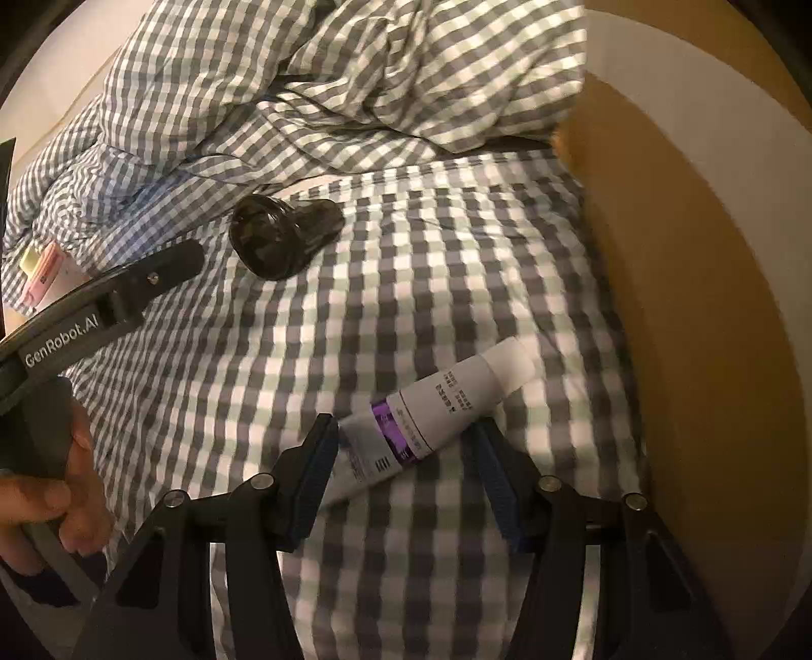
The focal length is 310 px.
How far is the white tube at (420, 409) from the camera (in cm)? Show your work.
Actual size ≈ 2.7 cm
Opposite edges: (408, 385), (440, 447)
Size in pixels = √((440 - 408)² + (447 - 385)²) = 70 px
Depth = focal length · actual size / size in pixels = 310 · 2.7 / 70 = 12.0 cm
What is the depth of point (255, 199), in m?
0.161
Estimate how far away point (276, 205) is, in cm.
16.1
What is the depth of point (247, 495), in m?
0.066
